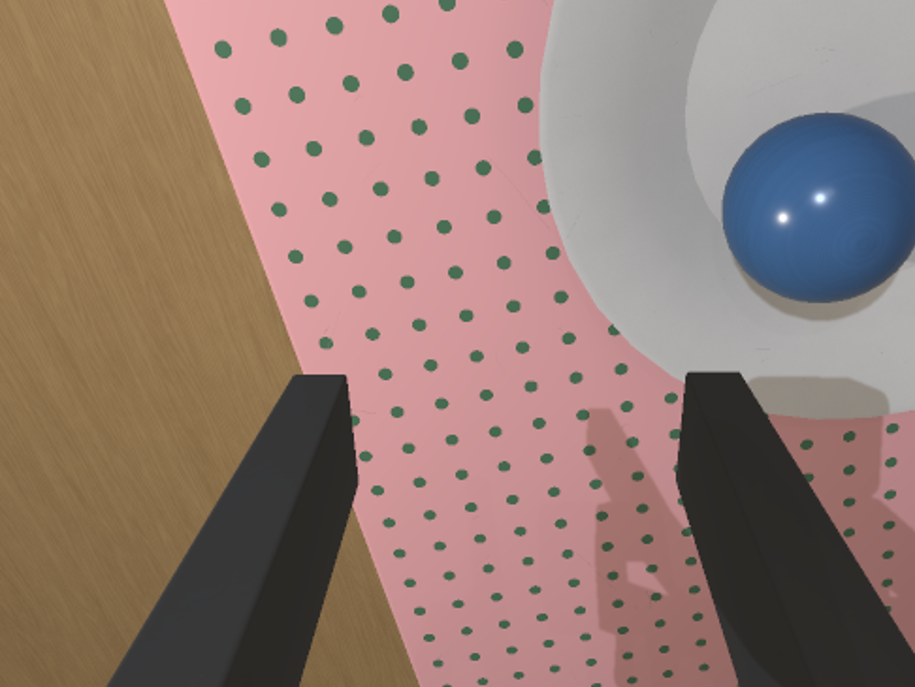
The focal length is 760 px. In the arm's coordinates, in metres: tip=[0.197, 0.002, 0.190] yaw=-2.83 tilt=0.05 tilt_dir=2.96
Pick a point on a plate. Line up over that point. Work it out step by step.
Plate: at (878, 29)
Spot straight below the gripper: (491, 144)
Offset right in the picture ≈ 0.120 m
Offset up in the picture ≈ 0.035 m
Picture right, in the arm's axes = (cos(yaw), sin(yaw)) = (cos(-2.83), sin(-2.83)) = (-0.952, -0.307)
Picture up, in the arm's axes = (-sin(yaw), cos(yaw)) = (0.307, -0.952)
Move = offset right * picture right + offset up * picture up = 0.120 * (-0.952, -0.307) + 0.035 * (0.307, -0.952) = (-0.103, -0.070) m
New position = tip + move = (0.197, 0.002) + (-0.103, -0.070) = (0.094, -0.068) m
Distance to move = sqrt((-0.103)^2 + (-0.070)^2) = 0.125 m
Lined up before moving (within 0.02 m)? 0.125 >= 0.02, so no
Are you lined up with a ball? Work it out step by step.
Ball: at (823, 207)
Spot straight below the gripper: (491, 144)
Offset right in the picture ≈ 0.087 m
Offset up in the picture ≈ -0.004 m
Picture right, in the arm's axes = (cos(yaw), sin(yaw)) = (cos(-2.83), sin(-2.83)) = (-0.952, -0.307)
Picture up, in the arm's axes = (-sin(yaw), cos(yaw)) = (0.307, -0.952)
Move = offset right * picture right + offset up * picture up = 0.087 * (-0.952, -0.307) + (-0.004) * (0.307, -0.952) = (-0.084, -0.023) m
New position = tip + move = (0.197, 0.002) + (-0.084, -0.023) = (0.113, -0.021) m
Distance to move = sqrt((-0.084)^2 + (-0.023)^2) = 0.087 m
Lined up (within 0.02 m)? 0.087 >= 0.02, so no
